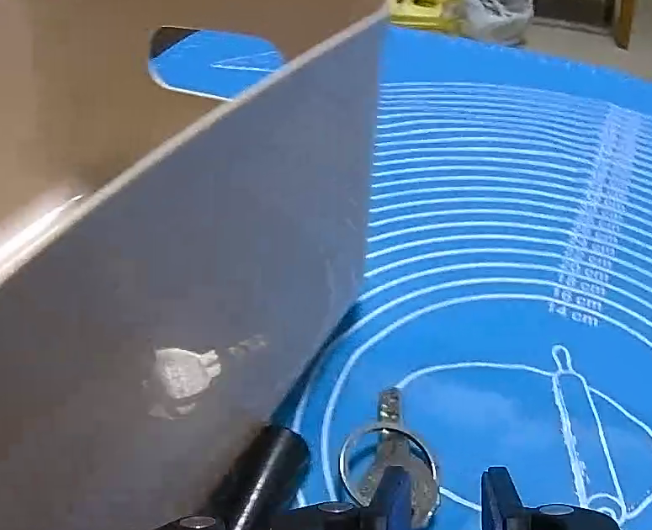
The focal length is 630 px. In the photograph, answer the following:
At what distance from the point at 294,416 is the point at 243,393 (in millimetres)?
40

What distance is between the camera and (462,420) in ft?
0.653

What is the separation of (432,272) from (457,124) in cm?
13.4

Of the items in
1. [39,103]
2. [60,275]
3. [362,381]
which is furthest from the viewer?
[39,103]

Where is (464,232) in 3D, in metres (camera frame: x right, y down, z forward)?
(0.061, -0.015, 0.276)

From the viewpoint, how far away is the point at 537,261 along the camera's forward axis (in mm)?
258

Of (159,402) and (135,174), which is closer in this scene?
(135,174)

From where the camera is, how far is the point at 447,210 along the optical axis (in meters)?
0.290

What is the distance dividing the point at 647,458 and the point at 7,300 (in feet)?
0.616

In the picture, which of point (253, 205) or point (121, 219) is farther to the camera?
point (253, 205)

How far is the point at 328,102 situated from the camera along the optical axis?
0.505 feet

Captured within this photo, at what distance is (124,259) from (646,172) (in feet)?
0.975

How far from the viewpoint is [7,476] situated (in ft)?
0.319

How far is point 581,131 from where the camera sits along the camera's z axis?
0.348 metres

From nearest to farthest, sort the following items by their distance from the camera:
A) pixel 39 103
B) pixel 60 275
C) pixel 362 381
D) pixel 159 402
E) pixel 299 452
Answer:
pixel 60 275, pixel 159 402, pixel 299 452, pixel 362 381, pixel 39 103

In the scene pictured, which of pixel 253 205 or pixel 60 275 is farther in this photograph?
pixel 253 205

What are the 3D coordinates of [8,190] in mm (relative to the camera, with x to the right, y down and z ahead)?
(-159, -40, 284)

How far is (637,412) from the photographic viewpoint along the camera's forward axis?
0.637 feet

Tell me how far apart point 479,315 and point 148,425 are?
0.470ft

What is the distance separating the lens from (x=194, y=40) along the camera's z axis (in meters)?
0.493

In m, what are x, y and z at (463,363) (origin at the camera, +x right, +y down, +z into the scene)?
(0.048, 0.035, 0.218)

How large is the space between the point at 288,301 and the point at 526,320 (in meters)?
0.104

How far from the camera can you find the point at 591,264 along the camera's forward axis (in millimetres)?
255
